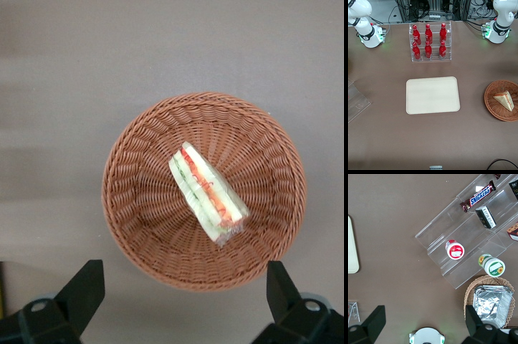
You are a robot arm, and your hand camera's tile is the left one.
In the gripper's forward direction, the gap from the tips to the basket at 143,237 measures 26.6 cm.
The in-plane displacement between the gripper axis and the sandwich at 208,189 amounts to 1.3 cm to the right and 0.3 cm up.
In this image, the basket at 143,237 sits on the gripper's left.
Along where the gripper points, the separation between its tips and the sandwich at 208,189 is 19.2 cm.
